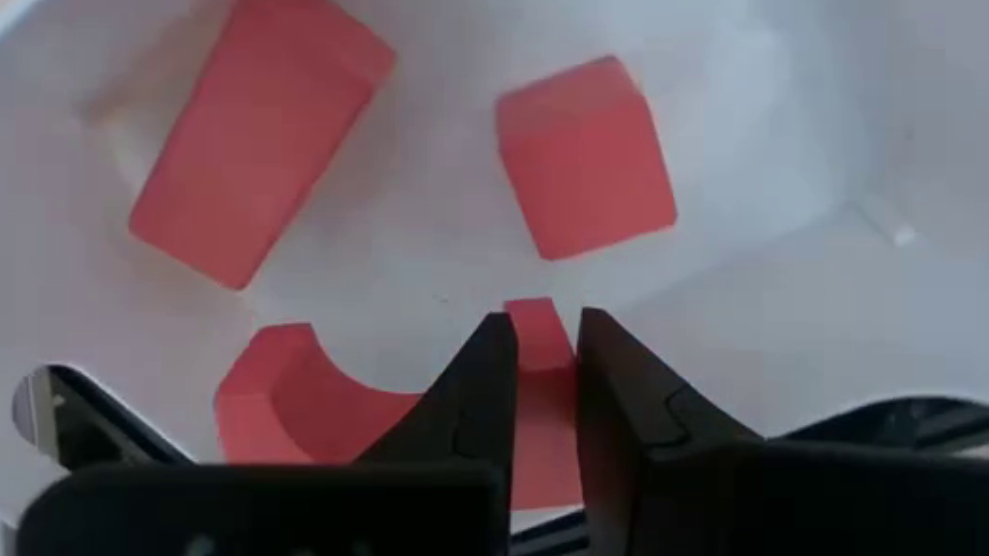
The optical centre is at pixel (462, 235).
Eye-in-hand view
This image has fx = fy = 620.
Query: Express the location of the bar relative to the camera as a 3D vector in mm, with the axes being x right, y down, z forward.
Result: (-44, -22, 126)
